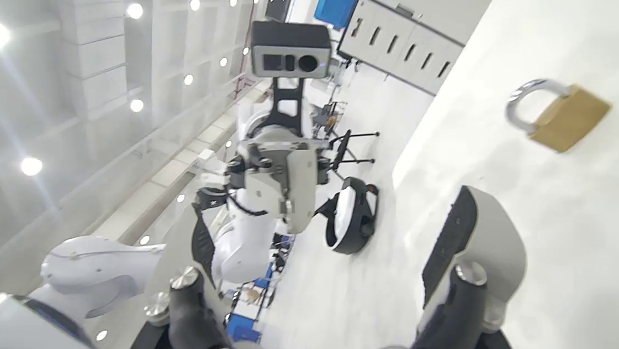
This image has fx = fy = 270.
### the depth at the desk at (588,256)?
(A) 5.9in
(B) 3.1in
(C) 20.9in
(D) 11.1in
A

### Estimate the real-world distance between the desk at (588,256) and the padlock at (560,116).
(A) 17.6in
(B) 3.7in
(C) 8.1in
B

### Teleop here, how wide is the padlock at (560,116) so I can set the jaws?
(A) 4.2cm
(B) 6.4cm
A

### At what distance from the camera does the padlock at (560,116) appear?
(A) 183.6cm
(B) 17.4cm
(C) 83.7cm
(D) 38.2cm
B

